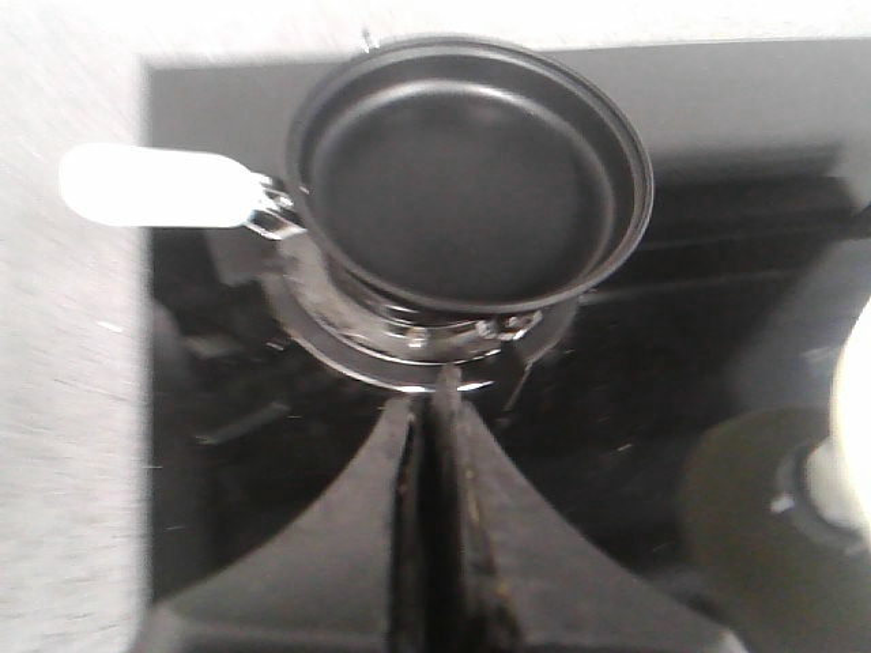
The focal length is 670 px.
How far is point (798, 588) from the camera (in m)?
0.29
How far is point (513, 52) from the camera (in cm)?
35.9
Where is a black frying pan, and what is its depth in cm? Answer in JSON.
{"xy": [464, 173], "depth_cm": 34.2}
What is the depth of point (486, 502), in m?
0.07
